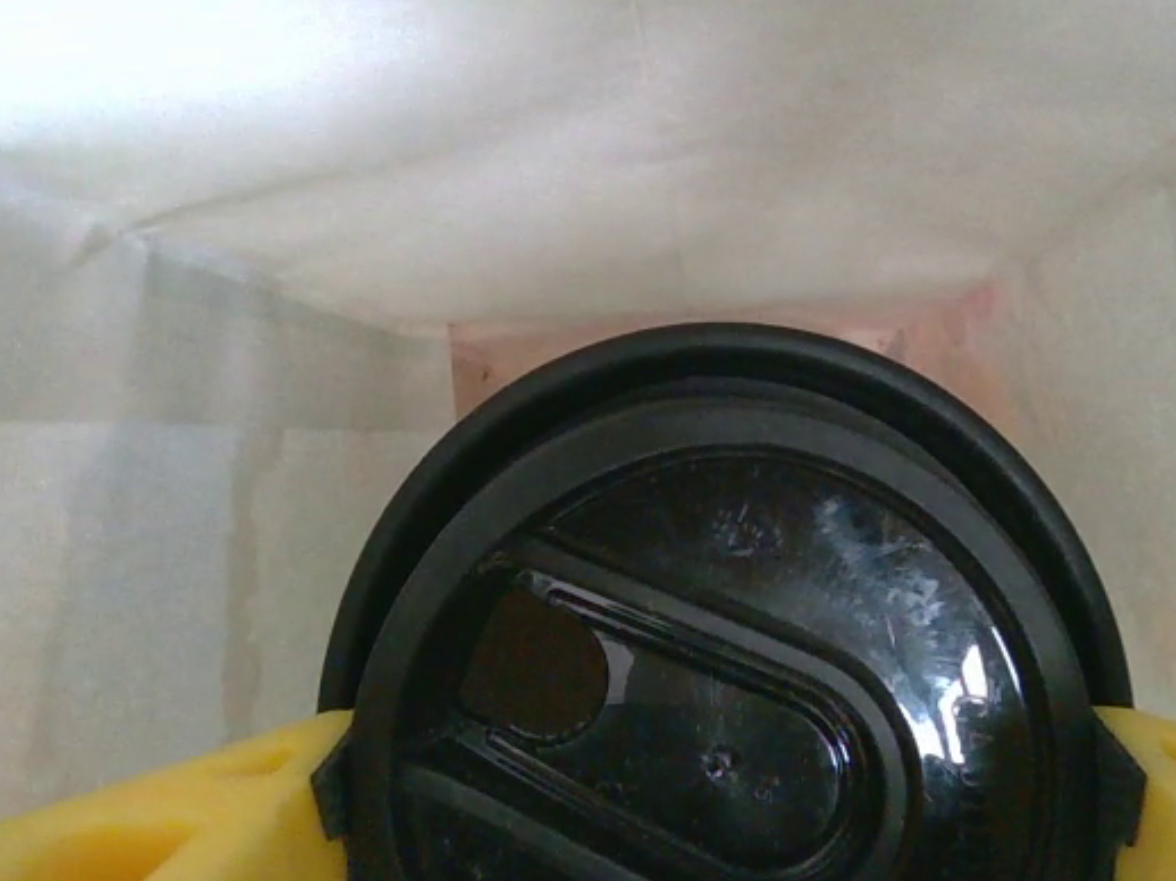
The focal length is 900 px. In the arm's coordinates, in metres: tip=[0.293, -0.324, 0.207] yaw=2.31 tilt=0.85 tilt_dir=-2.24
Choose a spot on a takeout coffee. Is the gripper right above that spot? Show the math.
Takeout coffee: at (723, 657)
Spot straight below the gripper: (726, 760)
Error right in the picture: about 0.002 m
Error up in the picture: about 0.009 m
Picture right, in the arm's axes = (cos(yaw), sin(yaw)) = (cos(2.31), sin(2.31)) = (-0.674, 0.739)
Picture up, in the arm's axes = (-sin(yaw), cos(yaw)) = (-0.739, -0.674)
Move = error right * picture right + error up * picture up = 0.002 * (-0.674, 0.739) + 0.009 * (-0.739, -0.674) = (-0.008, -0.005) m
Target = tip + move = (0.293, -0.324) + (-0.008, -0.005) = (0.285, -0.329) m
Length of the move = sqrt((-0.008)^2 + (-0.005)^2) = 0.009 m
Lined up (within 0.02 m)? 0.009 < 0.02, so yes
